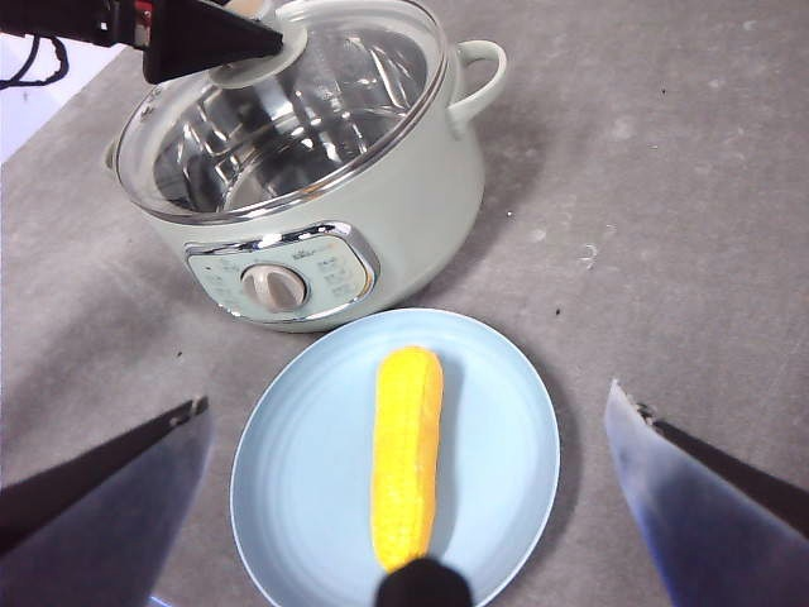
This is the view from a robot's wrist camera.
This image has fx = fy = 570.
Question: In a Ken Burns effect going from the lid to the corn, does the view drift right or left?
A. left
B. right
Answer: B.

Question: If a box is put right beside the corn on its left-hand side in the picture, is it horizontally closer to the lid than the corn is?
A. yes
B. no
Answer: A.

